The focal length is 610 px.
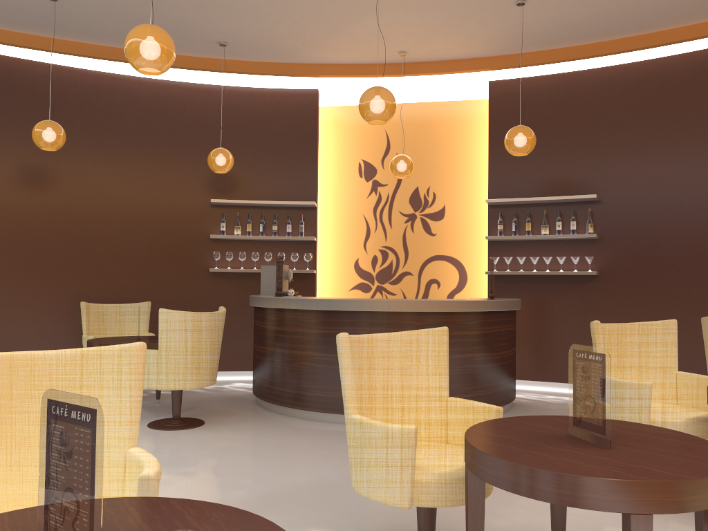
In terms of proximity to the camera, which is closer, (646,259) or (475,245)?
(646,259)

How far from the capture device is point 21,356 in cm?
204

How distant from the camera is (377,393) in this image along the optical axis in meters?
2.94

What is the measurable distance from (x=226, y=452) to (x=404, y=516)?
1.68m

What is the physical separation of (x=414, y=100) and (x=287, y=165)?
7.09 feet

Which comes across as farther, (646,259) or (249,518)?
(646,259)

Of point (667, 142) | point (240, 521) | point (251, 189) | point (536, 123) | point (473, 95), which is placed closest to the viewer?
point (240, 521)

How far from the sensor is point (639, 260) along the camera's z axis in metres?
6.87

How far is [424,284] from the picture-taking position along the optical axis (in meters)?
8.50

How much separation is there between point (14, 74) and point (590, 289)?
710 cm

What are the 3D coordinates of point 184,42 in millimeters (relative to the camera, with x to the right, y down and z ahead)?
(-1958, -2572, 7073)

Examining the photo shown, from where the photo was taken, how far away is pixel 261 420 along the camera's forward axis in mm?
5490

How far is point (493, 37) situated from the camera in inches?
269

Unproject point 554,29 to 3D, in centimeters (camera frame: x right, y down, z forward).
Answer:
(216, -254, 660)

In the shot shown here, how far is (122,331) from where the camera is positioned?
680 cm

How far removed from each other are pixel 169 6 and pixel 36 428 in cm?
525

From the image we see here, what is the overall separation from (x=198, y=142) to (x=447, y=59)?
331 cm

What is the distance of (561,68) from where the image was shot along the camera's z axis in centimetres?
741

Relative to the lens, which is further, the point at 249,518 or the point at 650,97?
the point at 650,97

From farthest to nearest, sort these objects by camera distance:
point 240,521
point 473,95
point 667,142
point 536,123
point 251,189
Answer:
point 473,95
point 251,189
point 536,123
point 667,142
point 240,521

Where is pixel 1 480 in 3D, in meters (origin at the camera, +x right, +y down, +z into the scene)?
(-1.13, 0.69, 1.96)

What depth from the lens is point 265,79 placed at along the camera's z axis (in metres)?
7.94

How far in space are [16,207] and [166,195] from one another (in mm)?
1684
